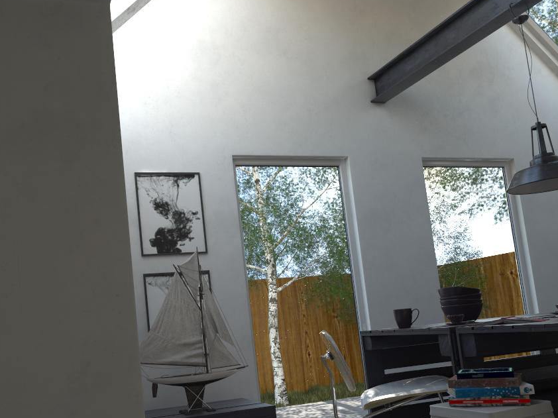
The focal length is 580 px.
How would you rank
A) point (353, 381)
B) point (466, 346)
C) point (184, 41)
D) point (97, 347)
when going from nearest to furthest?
point (97, 347), point (466, 346), point (353, 381), point (184, 41)

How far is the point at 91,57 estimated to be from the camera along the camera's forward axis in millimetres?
2113

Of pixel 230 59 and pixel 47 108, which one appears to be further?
pixel 230 59

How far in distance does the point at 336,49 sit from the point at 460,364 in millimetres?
2889

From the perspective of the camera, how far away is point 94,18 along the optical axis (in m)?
2.15

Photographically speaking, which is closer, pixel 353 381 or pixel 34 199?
pixel 34 199

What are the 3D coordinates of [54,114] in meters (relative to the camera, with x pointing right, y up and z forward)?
(-0.79, 0.34, 2.01)

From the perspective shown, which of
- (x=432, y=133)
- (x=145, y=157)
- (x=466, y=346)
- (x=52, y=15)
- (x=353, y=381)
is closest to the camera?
(x=52, y=15)

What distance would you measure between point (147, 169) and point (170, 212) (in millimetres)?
338

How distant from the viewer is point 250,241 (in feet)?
14.1

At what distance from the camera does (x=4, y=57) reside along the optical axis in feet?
6.49

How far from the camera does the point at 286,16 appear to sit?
475 centimetres

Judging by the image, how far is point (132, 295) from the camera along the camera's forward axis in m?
1.98

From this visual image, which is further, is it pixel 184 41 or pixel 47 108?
pixel 184 41

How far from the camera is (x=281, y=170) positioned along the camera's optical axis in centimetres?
454

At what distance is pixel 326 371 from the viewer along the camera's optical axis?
4.32 metres

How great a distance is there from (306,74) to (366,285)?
1.70m

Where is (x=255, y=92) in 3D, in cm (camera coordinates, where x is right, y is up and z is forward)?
(-18, 87, 448)

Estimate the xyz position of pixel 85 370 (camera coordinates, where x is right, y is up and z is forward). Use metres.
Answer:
(-0.66, -0.54, 1.85)

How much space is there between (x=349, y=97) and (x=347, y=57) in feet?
1.09

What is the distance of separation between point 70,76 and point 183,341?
1821 mm

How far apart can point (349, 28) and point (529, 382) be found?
3149mm

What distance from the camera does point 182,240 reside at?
3.97m
